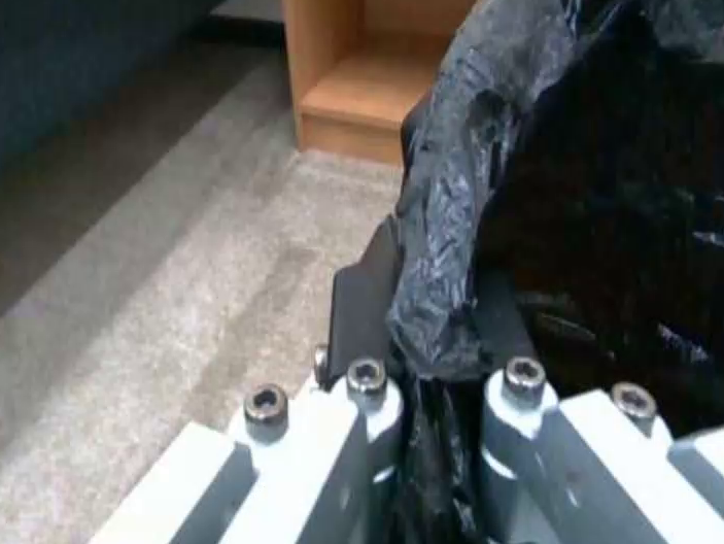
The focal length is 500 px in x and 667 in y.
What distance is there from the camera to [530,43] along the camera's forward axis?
116mm

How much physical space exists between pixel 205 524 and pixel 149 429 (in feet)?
1.72

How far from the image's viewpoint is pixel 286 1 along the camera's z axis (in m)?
0.78

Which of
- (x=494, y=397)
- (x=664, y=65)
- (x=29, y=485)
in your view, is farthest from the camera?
(x=29, y=485)

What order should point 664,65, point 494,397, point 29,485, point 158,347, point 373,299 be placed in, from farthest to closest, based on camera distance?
point 158,347, point 29,485, point 664,65, point 373,299, point 494,397

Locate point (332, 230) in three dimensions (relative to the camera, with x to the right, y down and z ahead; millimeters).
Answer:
(-44, -47, 748)

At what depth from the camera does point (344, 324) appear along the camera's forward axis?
112mm

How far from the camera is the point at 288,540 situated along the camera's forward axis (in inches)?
2.65

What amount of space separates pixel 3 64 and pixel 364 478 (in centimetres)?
56.3

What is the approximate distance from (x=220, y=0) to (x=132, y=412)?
50.7 cm

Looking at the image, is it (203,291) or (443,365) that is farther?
(203,291)

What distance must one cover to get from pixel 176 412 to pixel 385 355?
51.2cm

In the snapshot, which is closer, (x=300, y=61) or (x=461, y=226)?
(x=461, y=226)

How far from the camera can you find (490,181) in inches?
4.29

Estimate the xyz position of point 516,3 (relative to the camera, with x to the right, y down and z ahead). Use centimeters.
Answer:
(3.7, -4.8, 11.9)

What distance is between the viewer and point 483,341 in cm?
10.2

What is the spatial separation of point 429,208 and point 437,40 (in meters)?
0.97

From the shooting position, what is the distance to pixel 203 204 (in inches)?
31.64

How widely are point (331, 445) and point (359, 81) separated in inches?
33.96

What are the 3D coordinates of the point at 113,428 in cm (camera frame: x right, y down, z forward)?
(-27.0, 12.7, 55.0)

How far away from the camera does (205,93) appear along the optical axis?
3.453 feet

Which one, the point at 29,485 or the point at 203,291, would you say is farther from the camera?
the point at 203,291

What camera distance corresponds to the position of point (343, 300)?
11.9cm
